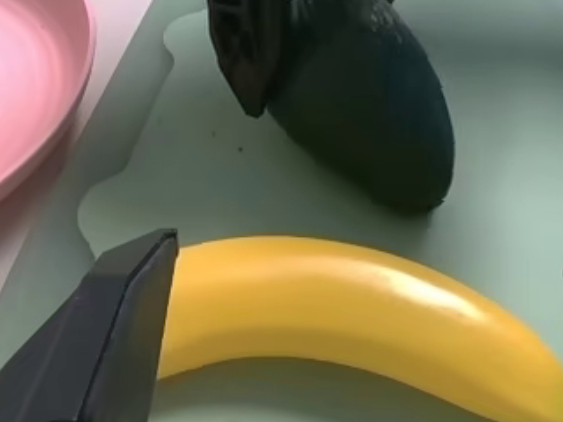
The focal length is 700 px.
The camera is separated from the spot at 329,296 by 0.173 meters.
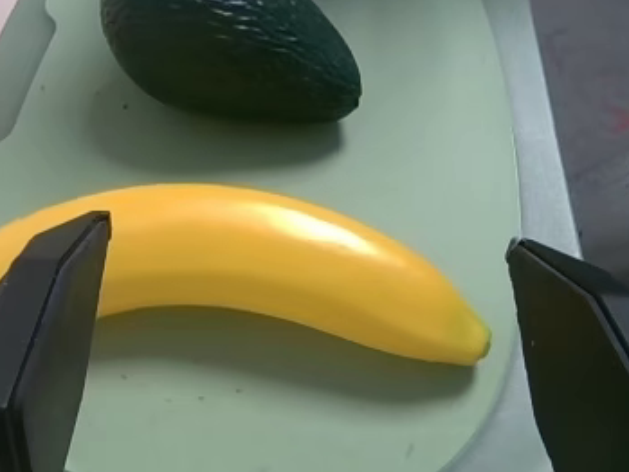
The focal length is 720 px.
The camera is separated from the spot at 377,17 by 0.273 meters.
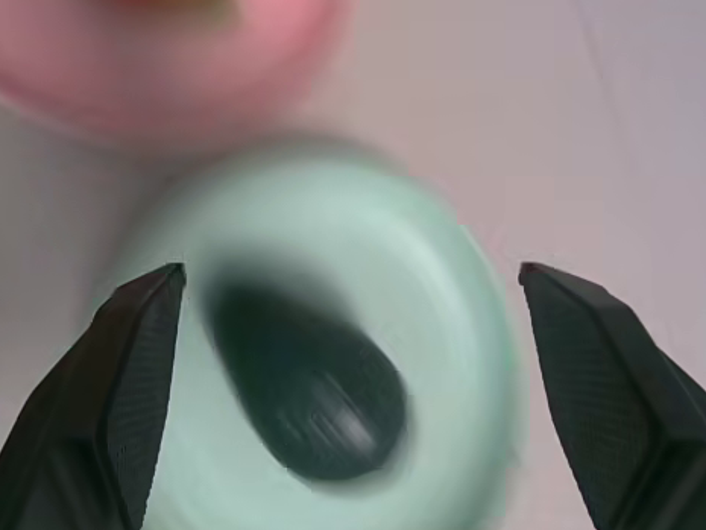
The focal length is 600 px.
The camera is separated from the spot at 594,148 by 0.348 meters.
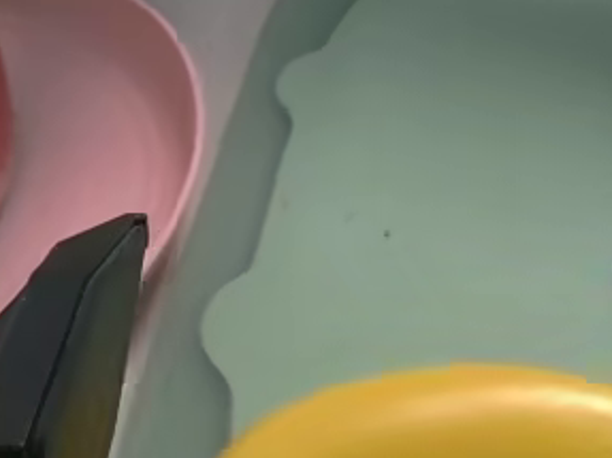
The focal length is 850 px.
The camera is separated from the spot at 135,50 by 0.273 meters.
